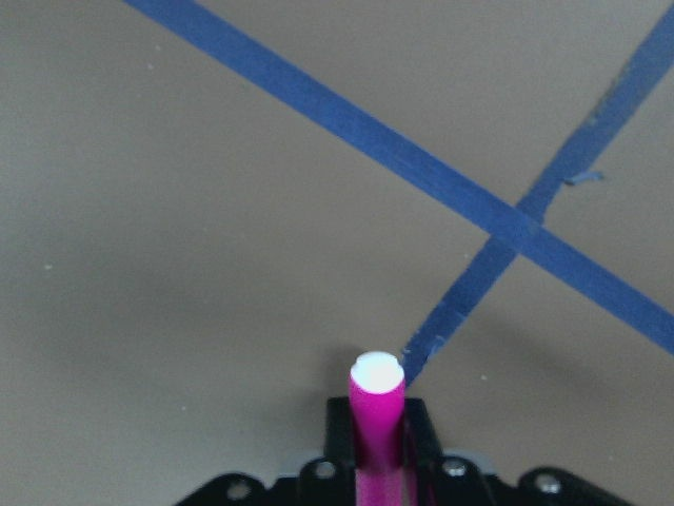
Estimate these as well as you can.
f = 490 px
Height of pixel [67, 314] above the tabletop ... 0.0 in
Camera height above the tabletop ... 5.5 in
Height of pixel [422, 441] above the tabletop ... 1.3 in
